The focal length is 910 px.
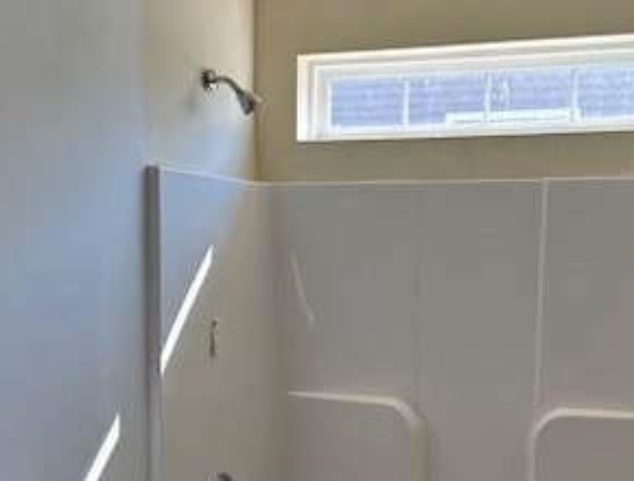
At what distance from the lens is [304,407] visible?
8.50ft

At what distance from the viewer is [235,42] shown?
8.27 feet

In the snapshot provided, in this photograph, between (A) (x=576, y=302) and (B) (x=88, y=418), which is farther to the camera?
(A) (x=576, y=302)

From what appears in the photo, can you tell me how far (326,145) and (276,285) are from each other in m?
0.43

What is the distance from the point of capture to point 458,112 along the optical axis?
2.54 m

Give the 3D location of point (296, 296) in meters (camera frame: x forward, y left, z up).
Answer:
(2.60, 0.06, -0.16)

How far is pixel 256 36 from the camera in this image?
8.70ft

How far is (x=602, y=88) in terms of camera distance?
243 cm

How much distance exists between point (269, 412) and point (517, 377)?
703 millimetres

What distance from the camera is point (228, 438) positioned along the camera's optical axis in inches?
91.9

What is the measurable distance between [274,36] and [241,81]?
0.17 meters

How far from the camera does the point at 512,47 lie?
2.47 m

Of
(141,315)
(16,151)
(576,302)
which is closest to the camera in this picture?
(16,151)

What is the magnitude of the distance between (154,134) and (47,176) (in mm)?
421

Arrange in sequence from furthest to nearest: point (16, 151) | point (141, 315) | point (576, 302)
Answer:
point (576, 302) → point (141, 315) → point (16, 151)

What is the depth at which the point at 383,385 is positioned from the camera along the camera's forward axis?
99.9 inches

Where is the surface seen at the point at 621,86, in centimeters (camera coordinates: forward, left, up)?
(242, -81, 41)

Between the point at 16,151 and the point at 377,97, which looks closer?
the point at 16,151

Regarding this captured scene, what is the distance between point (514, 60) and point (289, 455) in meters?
1.27

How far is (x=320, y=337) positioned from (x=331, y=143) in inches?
22.0

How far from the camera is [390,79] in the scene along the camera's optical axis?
8.57ft

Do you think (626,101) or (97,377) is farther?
(626,101)

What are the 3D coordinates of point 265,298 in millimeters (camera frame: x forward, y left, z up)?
(2568, 144, -165)
